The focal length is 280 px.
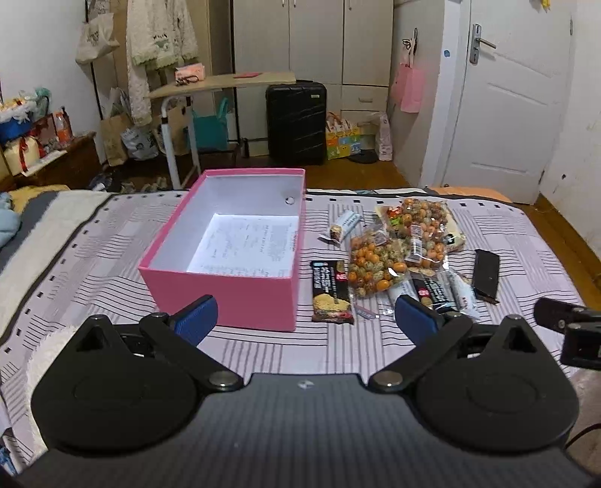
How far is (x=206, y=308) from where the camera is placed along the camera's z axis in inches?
4.73

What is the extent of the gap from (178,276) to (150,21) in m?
1.41

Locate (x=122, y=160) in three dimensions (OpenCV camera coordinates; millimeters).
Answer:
(-1189, -465, 1526)

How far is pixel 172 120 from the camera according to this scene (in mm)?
1381

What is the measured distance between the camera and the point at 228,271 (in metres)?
0.46

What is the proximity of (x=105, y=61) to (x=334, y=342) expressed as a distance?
2088 millimetres

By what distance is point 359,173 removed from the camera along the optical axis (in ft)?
5.60

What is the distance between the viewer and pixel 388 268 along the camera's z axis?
399 millimetres

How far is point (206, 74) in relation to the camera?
1.56 metres

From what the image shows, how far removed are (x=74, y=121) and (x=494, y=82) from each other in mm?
2408

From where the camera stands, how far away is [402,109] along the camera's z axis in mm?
1380

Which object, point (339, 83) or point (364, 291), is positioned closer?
point (364, 291)

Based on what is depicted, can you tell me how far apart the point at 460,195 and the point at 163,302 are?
705mm

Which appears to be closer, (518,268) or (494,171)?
(518,268)

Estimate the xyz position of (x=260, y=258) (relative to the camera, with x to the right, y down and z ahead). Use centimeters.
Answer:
(-7.6, 4.7, 48.8)

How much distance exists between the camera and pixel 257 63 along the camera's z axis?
58.54 inches

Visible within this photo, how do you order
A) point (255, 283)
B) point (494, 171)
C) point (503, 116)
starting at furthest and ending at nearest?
point (494, 171)
point (503, 116)
point (255, 283)

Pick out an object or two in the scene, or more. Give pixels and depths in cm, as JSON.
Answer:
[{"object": "black-and-yellow snack bar", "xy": [331, 293], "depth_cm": 40.6}, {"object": "small white wrapped snack", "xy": [344, 225], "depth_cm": 52.2}, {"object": "pink box", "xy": [225, 289], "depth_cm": 31.9}, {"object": "striped bed cover", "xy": [94, 263], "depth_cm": 45.6}]
